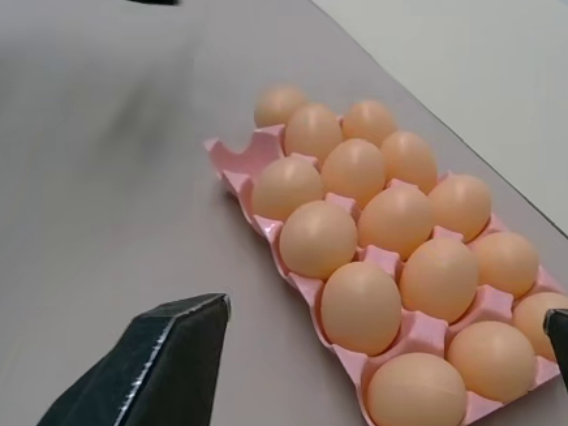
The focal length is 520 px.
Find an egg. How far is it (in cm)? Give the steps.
Location: (417, 397)
Edge pixels: (366, 398), (467, 398)
Size in pixels = 467 - 366 = 101 px
Physical size: about 4.4 cm
Depth = focal length * physical size / size in pixels = 520 * 4.4 / 101 = 22.7 cm
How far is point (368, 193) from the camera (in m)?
0.31
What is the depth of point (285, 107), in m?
0.36
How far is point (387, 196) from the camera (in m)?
0.29
